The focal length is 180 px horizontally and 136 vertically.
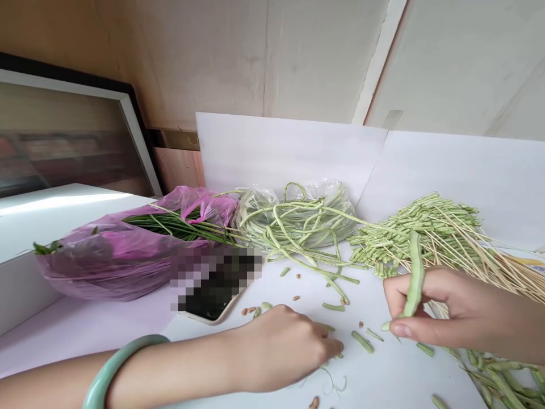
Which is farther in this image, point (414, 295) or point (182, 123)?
point (182, 123)

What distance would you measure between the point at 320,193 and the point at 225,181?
1.047 feet

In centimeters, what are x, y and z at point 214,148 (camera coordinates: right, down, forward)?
(-17.4, -22.6, 54.4)

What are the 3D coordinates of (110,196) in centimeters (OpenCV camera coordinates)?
(-33.3, -2.3, 38.7)

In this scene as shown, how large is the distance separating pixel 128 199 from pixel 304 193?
0.427 m

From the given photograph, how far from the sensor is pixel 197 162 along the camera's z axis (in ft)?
1.992

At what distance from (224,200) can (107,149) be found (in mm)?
438

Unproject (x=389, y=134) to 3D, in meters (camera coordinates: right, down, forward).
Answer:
(0.288, -0.230, 0.408)

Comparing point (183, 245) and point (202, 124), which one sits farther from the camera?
point (202, 124)

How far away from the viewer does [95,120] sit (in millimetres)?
475

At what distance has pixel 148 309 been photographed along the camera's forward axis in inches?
11.84

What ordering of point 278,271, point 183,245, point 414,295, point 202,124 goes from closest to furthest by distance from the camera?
point 414,295
point 183,245
point 278,271
point 202,124

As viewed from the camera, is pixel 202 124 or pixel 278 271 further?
pixel 202 124

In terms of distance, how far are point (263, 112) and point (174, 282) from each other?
54.7cm

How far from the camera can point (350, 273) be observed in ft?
1.175

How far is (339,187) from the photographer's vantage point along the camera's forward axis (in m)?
0.478

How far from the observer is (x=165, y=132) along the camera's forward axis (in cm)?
62.5

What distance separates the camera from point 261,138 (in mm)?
489

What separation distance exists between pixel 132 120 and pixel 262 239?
574 mm

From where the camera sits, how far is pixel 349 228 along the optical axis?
17.56 inches

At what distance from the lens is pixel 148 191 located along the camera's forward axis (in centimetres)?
66.1

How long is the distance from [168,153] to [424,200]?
761mm

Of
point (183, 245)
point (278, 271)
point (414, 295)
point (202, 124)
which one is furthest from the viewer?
point (202, 124)
